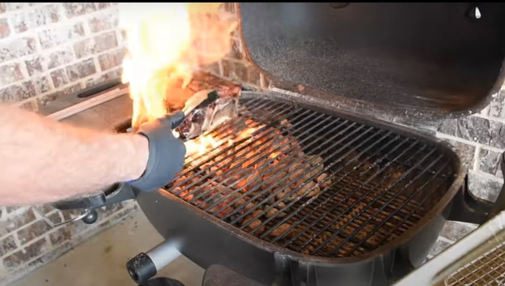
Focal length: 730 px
Is the heat resistant glove at (162, 152) further away from the camera than pixel (11, 224)? Write 1 for yes and 0 for no.
Answer:
0
Which sits in front relative to the camera, pixel (253, 185) or pixel (262, 36)?
Answer:
pixel (253, 185)
Can you estimate how far the heat resistant glove at (162, 152) is from the wire rack at (313, 179)?
Answer:
0.31 m
Distance of the wire rack at (313, 179) from the lens?
Answer:
1.37 m
